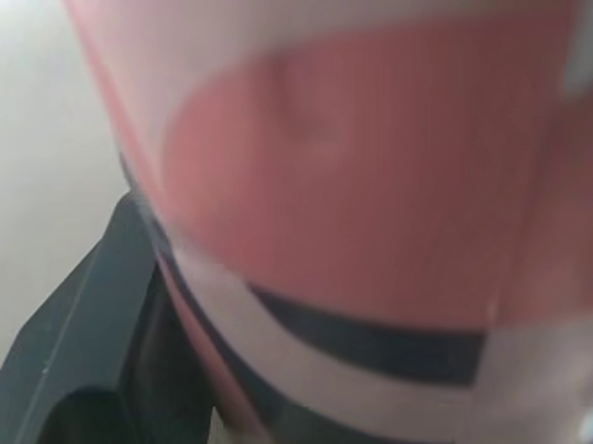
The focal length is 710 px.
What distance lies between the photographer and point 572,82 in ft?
0.15

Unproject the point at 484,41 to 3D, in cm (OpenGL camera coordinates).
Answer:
(1.2, 1.2, -4.4)

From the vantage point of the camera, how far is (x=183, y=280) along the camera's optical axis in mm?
62

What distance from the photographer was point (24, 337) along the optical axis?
66 millimetres

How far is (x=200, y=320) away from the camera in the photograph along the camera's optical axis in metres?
0.06

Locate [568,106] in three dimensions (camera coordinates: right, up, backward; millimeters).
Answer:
(19, 8, -47)

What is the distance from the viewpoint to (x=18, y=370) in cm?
6.4

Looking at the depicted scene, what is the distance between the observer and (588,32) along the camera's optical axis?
4.4 centimetres

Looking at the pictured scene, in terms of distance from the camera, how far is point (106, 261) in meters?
0.07

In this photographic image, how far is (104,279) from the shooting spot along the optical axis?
2.67 inches

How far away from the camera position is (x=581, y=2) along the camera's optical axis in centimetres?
4.2

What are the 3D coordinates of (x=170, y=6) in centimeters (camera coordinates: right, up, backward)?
(-0.9, 1.5, -4.9)
